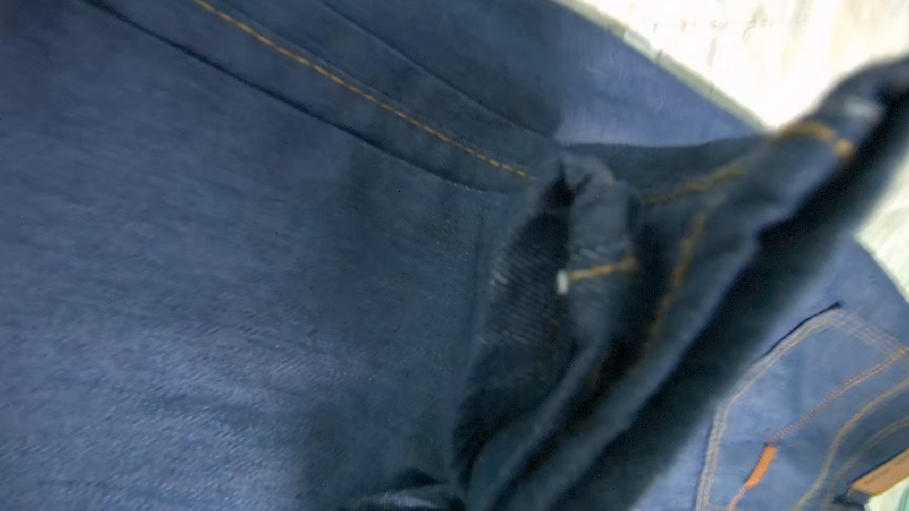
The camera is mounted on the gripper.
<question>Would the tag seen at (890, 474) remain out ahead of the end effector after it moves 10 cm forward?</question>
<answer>Yep.</answer>
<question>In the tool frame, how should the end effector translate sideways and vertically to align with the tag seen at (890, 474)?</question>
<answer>Right by 36.6 cm / down by 19.3 cm.</answer>
